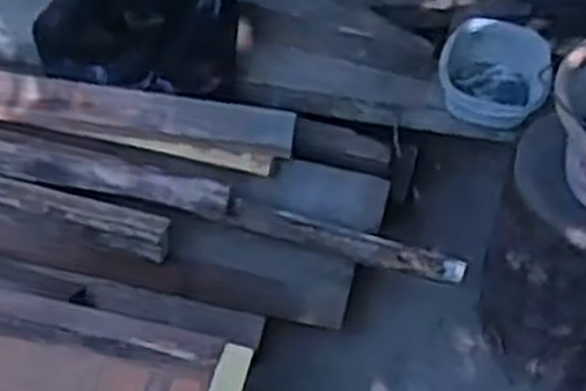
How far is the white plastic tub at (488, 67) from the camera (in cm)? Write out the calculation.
Edges: (437, 74), (552, 74)
Actual size ≈ 18.3 cm
Apparent size = 552 − 437 = 115 px
Focal length ≈ 930 px
Depth = focal length × actual size / apparent size = 930 × 18.3 / 115 = 148.0 cm
